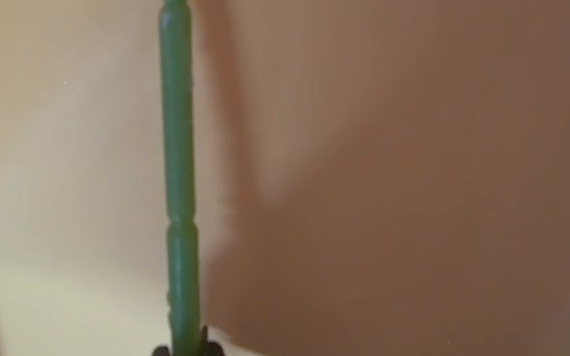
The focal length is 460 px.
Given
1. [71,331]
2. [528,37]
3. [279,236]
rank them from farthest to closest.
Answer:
[71,331]
[279,236]
[528,37]

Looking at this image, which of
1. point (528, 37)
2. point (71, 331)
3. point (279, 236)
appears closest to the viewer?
point (528, 37)

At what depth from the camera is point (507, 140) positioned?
0.08m

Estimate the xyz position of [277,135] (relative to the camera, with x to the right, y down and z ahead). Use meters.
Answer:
(-0.002, -0.008, 0.087)

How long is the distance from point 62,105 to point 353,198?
6.3cm

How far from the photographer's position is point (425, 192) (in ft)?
0.28

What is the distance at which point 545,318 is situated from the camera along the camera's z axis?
3.59 inches

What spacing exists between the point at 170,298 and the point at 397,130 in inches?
2.27

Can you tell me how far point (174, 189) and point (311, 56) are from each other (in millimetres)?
37

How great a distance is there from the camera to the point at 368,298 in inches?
3.81

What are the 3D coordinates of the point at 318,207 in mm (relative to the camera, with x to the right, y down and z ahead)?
(5, 5, 91)

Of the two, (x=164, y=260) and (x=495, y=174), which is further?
(x=164, y=260)

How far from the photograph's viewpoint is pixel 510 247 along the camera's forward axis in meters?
0.09

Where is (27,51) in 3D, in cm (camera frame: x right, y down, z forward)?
(-5.6, -2.5, 8.9)

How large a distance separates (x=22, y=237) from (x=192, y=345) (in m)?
0.05

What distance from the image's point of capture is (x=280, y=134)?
3.43 inches

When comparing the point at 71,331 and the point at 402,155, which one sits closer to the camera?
the point at 402,155

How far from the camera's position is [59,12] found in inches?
3.31

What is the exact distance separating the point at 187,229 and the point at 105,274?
0.03 metres

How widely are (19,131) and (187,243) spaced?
4.7 cm

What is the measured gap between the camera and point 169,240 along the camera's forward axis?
9.9 cm

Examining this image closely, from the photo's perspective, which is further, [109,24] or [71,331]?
[71,331]

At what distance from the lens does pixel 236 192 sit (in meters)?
0.09
